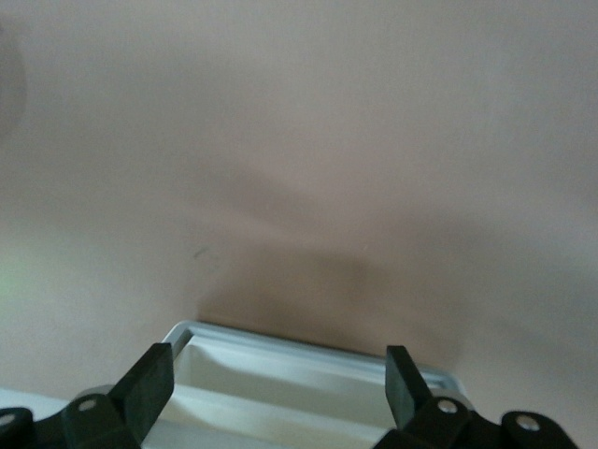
Could you tell me how far apart point (437,124) and point (298,277) really are? Round it. roughly 18 cm
Check which of point (437,124) and point (148,371) is farther from the camera. point (437,124)
Is point (298,277) nearer than 10 cm to the camera or not? Return a boolean. false
Need depth of point (228,74) from the camera. Round it. roughly 29 cm
Give the 3D distance separating point (228,74) and point (429,166). Round it. roughly 18 cm
Point (438,14) and point (371,267): which is further from the camera? point (371,267)
